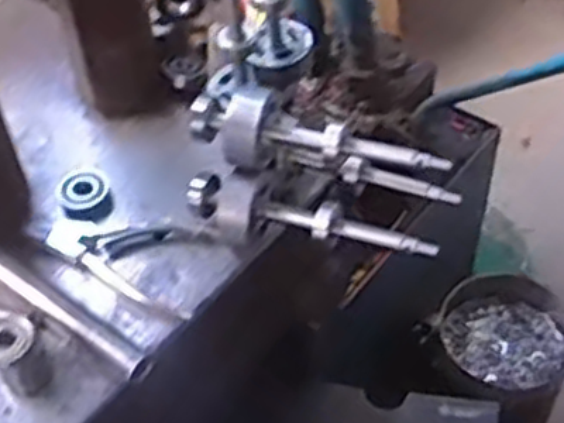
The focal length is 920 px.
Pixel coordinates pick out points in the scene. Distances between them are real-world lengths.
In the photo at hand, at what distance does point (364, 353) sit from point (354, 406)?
17.4 cm

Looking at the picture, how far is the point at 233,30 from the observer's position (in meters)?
0.65

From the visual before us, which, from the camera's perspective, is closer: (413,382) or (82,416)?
(82,416)

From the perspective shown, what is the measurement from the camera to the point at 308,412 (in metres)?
0.78

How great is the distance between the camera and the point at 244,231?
586mm

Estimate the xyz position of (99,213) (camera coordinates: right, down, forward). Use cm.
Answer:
(-12.6, 0.1, 64.5)

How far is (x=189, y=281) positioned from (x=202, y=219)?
1.72 inches

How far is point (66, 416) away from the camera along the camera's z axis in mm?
548

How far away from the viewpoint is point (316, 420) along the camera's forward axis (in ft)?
2.54

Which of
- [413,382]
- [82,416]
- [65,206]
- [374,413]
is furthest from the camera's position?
[413,382]

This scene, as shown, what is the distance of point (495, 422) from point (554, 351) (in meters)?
0.12

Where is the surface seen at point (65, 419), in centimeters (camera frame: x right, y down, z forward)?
(-12.6, 12.1, 54.7)

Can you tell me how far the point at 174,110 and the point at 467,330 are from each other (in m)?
0.36

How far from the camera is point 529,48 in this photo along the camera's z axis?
1.41 m

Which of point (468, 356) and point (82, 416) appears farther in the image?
point (468, 356)

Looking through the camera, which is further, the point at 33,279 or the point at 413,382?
the point at 413,382

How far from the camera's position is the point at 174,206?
640mm

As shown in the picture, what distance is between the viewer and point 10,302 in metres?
0.59

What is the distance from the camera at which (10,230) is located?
0.62 metres

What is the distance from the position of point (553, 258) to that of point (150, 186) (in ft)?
2.18

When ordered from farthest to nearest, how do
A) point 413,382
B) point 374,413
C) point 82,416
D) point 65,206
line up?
point 413,382 → point 374,413 → point 65,206 → point 82,416

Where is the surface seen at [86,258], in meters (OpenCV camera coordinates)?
(-0.127, 0.031, 0.610)

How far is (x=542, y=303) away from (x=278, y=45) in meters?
0.39
